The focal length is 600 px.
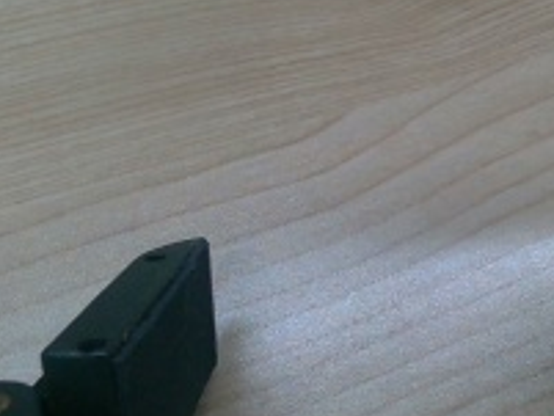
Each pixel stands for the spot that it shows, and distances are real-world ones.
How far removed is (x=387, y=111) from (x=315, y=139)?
0.018 m

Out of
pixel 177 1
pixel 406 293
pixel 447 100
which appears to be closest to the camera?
pixel 406 293

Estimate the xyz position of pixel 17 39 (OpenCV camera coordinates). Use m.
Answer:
(-0.062, -0.040, 0.157)

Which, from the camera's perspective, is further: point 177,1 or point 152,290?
point 177,1

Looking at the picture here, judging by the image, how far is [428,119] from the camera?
0.133 meters

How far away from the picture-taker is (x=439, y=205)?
12.1 centimetres

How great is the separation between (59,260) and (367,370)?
64mm

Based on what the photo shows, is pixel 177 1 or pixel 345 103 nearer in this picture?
pixel 345 103

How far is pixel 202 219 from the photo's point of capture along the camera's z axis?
125mm

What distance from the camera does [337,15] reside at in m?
0.152

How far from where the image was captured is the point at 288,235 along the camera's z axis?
4.77 inches

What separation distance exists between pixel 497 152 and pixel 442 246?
0.027 m

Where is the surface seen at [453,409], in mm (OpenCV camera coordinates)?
(31, 35, 100)

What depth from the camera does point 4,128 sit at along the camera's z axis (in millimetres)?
142

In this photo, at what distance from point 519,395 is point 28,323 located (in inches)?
3.58

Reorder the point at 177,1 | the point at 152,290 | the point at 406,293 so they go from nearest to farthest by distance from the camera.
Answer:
the point at 152,290
the point at 406,293
the point at 177,1

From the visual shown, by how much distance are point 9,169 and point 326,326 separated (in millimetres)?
77

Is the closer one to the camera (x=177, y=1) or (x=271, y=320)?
(x=271, y=320)

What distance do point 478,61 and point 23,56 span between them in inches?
4.27

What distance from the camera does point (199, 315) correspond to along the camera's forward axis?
0.296 ft

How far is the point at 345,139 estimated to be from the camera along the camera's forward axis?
132mm

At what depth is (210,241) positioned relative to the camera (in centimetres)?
12.2

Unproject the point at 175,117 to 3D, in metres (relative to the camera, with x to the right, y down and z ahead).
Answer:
(-0.022, -0.020, 0.140)
